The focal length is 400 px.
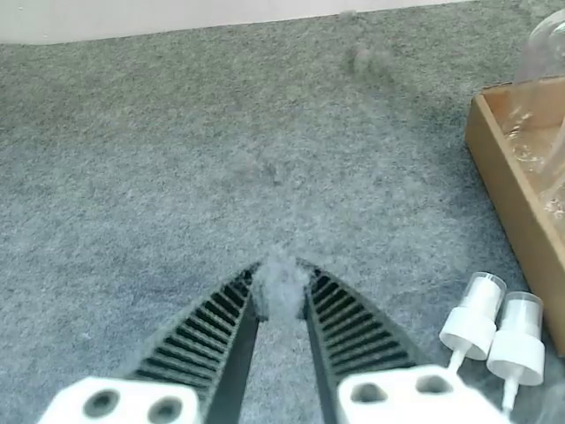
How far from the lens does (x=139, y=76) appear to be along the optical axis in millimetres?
384

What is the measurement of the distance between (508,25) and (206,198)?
0.290 metres

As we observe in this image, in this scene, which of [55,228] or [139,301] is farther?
[55,228]

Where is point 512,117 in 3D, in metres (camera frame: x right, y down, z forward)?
(0.150, -0.061, 0.260)

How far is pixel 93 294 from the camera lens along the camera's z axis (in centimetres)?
26.3

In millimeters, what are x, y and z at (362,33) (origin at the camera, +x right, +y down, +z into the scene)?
(73, -161, 363)

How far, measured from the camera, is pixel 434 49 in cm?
33.5

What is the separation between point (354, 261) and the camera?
24.4 cm

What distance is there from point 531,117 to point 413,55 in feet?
0.375

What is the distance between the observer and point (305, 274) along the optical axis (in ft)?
0.408

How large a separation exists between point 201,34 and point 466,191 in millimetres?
300

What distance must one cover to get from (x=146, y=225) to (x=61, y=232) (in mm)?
66

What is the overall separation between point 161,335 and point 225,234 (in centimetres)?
17.7

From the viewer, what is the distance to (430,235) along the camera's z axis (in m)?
0.245

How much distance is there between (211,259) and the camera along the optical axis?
0.262 m

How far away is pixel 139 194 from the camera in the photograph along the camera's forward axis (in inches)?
11.92

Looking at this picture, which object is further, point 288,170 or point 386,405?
point 288,170

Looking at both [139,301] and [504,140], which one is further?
[139,301]

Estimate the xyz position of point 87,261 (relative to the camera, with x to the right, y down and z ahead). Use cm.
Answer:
(-13.4, 3.4, 27.8)

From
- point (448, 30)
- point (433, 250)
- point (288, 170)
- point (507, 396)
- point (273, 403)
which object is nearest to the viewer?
point (507, 396)

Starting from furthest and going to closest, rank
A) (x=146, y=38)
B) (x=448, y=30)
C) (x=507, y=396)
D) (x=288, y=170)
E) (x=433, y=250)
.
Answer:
(x=146, y=38)
(x=448, y=30)
(x=288, y=170)
(x=433, y=250)
(x=507, y=396)

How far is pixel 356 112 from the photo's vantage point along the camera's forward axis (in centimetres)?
31.1

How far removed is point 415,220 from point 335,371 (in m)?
0.185
